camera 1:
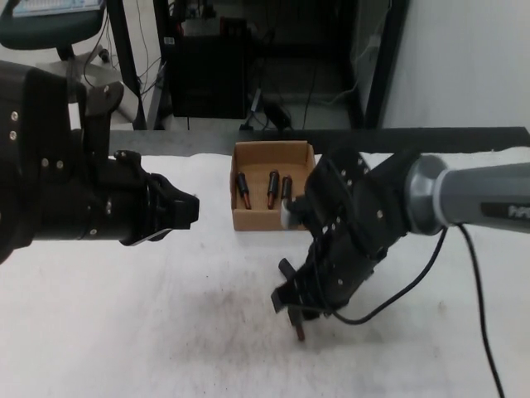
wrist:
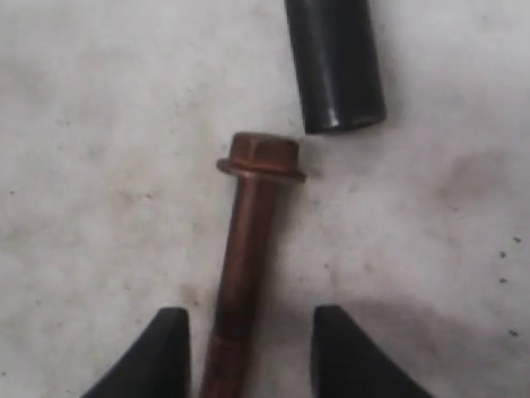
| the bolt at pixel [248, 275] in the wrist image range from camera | 12.4 cm. |
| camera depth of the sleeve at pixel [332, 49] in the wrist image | 11.3 cm. |
